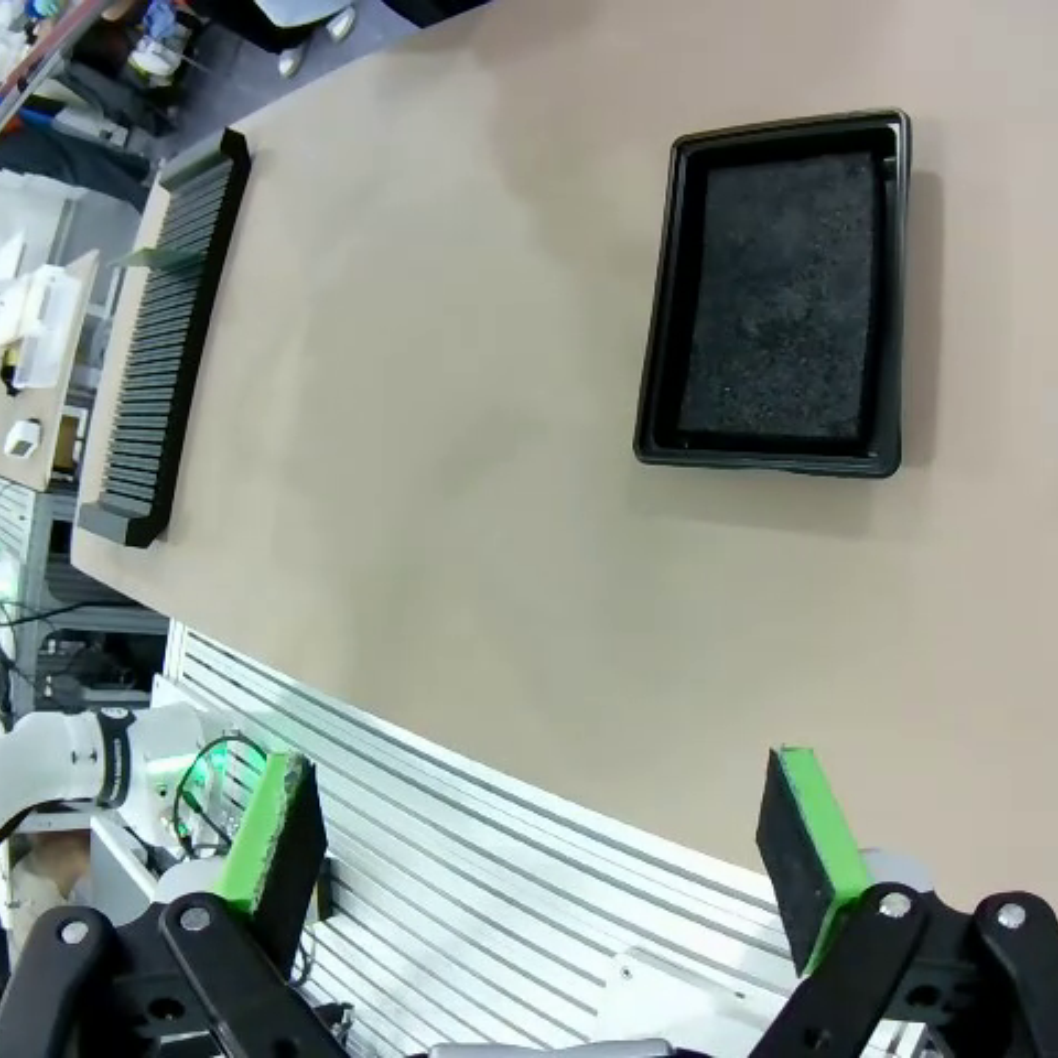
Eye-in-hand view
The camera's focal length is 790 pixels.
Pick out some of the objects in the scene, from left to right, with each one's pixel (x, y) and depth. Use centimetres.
- black slotted rack: [206, 186]; 82.2 cm
- black plastic tray: [871, 446]; 32.8 cm

